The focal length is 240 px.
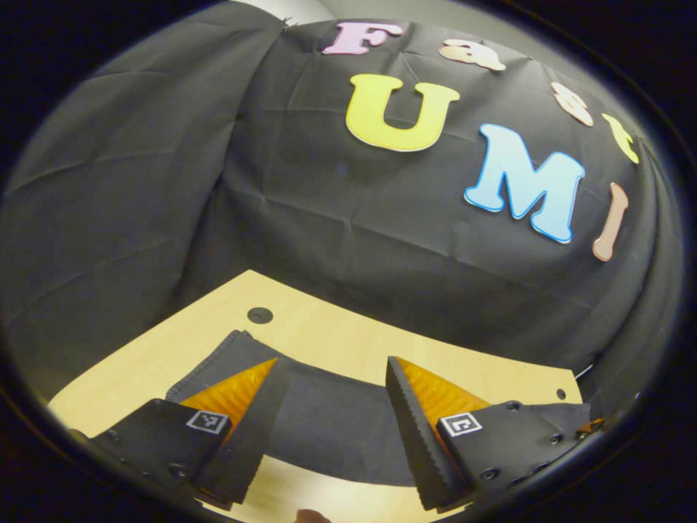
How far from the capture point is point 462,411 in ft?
0.230

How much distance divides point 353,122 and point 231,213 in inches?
21.34

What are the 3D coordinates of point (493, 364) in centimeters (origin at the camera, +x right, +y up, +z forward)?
(38.3, -29.6, 46.2)

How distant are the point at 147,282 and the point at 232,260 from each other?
34.9 centimetres

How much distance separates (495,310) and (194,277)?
3.572 feet

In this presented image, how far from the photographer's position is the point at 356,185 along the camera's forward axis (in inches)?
23.61

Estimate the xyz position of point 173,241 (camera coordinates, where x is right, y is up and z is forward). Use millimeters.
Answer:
(-590, 83, 621)

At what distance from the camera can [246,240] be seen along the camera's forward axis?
0.765 metres

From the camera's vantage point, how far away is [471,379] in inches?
15.81

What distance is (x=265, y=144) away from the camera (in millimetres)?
626

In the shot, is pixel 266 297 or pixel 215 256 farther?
pixel 215 256

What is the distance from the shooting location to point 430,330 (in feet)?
2.145

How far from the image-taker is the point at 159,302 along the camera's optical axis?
63.5 centimetres

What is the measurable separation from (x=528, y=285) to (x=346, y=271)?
54.5cm

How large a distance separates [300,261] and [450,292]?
1.518 feet

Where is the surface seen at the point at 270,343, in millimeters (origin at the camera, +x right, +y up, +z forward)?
(-141, -169, 382)

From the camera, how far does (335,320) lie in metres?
0.494

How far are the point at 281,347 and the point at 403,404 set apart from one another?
34.1 centimetres

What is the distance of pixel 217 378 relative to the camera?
10.75 inches

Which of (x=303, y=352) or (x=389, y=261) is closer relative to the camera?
(x=303, y=352)

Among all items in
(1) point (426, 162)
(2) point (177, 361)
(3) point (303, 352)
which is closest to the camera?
(2) point (177, 361)

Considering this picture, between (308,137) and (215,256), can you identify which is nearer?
(308,137)

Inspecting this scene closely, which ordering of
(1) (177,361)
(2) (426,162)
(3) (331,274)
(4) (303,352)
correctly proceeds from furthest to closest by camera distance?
(3) (331,274) → (2) (426,162) → (4) (303,352) → (1) (177,361)
